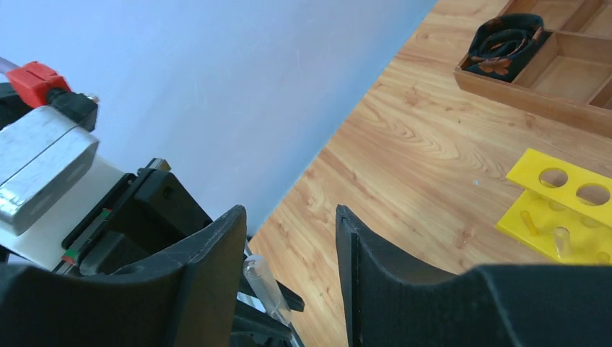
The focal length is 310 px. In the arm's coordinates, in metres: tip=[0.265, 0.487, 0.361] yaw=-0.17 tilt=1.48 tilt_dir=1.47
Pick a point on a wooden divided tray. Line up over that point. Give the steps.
Wooden divided tray: pixel (559, 88)
Going straight down, the gripper lands at: (467, 313)
Offset right in the image ~ 0.188 m
Offset up in the image ~ 0.250 m
Image right, in the arm's axes = (cos(yaw), sin(yaw)) = (cos(-0.17), sin(-0.17)) = (0.986, -0.169)
Image up, in the arm's axes = (-sin(yaw), cos(yaw)) = (0.169, 0.986)
Move = offset right * image right + offset up * image up = 0.188 * (0.986, -0.169) + 0.250 * (0.169, 0.986) = (0.228, 0.215) m
Target = tip + move = (0.265, 0.487) + (0.228, 0.215) = (0.493, 0.702) m
Distance to move = sqrt(0.228**2 + 0.215**2) = 0.313 m
Already lined up (within 0.02 m)? 0.313 >= 0.02, so no
